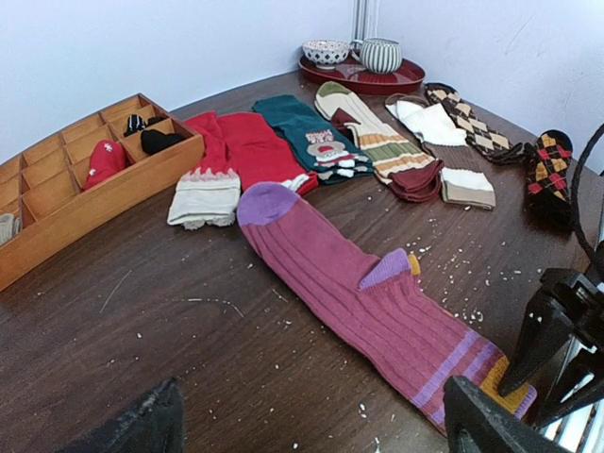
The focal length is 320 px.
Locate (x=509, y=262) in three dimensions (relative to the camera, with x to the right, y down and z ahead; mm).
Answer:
(215, 30, 297)

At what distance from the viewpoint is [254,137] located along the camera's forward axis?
429 mm

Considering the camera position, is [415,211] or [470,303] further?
[415,211]

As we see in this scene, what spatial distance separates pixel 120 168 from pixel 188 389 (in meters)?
0.291

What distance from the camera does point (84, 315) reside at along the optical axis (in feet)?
0.805

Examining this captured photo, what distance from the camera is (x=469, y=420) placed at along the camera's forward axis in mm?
70

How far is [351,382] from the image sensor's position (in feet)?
0.716

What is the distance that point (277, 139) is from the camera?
42.5 centimetres

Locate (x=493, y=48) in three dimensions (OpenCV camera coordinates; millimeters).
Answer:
(409, -418, 547)

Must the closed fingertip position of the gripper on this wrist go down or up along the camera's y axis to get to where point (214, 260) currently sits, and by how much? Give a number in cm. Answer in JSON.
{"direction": "up", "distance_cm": 2.8}

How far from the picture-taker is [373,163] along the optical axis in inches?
15.53

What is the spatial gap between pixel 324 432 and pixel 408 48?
860mm

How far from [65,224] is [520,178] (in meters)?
0.615

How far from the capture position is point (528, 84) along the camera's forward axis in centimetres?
52.6

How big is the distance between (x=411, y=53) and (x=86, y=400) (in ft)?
3.045

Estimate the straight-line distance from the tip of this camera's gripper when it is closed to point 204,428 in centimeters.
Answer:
15.0

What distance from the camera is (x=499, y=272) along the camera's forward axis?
288 millimetres

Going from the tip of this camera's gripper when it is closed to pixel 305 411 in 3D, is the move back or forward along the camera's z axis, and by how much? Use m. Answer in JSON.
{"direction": "forward", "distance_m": 0.110}

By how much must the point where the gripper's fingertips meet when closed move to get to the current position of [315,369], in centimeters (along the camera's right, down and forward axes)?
(0.3, 4.9, 13.2)

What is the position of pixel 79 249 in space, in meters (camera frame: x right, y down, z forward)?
(-0.267, 0.017, 0.301)

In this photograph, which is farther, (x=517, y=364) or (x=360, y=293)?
(x=360, y=293)

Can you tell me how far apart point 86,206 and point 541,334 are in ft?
1.457

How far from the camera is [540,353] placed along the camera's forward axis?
0.558 ft

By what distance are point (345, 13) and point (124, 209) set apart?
75.5 centimetres

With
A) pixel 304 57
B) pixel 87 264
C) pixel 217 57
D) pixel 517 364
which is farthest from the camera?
pixel 304 57

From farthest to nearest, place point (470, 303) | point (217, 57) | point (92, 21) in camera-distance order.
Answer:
point (217, 57)
point (92, 21)
point (470, 303)

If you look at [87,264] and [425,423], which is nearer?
[425,423]
